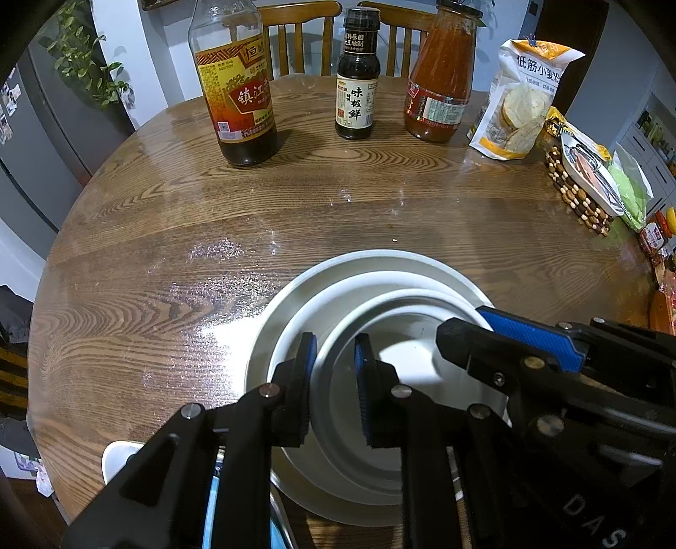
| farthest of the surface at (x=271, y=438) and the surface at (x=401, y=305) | The surface at (x=401, y=305) |
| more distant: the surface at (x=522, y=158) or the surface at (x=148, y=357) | The surface at (x=522, y=158) |
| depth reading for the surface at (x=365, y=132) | 0.266 m |
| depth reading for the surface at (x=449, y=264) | 0.205 m |
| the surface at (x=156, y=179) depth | 0.248 m |
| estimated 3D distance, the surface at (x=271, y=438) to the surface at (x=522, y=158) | 0.441 m |
